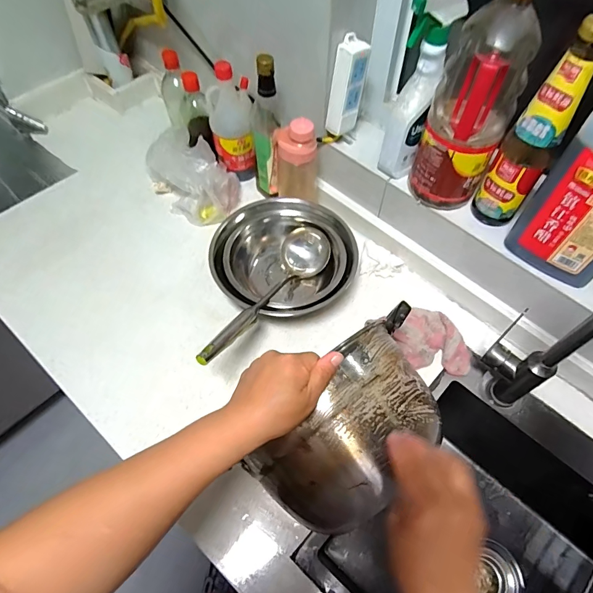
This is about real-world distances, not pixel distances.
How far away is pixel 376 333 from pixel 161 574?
1019mm

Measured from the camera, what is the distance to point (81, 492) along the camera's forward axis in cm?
28.6

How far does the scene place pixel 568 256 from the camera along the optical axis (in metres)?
0.52

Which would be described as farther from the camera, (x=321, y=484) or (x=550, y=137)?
(x=550, y=137)

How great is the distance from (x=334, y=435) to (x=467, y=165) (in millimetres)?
437

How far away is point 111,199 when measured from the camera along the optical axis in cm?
81.7

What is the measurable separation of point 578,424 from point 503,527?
0.26 metres

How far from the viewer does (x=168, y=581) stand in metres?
0.98

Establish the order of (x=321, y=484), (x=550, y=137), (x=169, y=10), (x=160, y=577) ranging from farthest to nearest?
(x=160, y=577) → (x=169, y=10) → (x=550, y=137) → (x=321, y=484)

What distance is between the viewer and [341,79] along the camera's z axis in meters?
0.64

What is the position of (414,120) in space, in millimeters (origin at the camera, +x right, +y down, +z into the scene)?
(179, -256, 590)

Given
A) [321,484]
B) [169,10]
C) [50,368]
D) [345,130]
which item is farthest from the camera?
[169,10]

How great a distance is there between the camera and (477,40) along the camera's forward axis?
18.76 inches

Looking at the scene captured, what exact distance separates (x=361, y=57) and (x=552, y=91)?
0.915 feet

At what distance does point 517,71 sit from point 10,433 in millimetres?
1618

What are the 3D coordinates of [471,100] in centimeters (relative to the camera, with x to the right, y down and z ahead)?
(22.3, -24.3, 50.0)

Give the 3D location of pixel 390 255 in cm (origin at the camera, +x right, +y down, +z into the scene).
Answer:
(17.8, -7.2, 71.5)

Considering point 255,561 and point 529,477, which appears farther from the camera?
point 255,561

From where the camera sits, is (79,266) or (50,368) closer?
(50,368)

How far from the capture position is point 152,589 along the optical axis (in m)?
0.96

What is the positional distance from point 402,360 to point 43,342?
23.12 inches

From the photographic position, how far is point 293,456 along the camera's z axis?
0.36 m

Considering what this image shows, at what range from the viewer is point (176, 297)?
0.70 meters
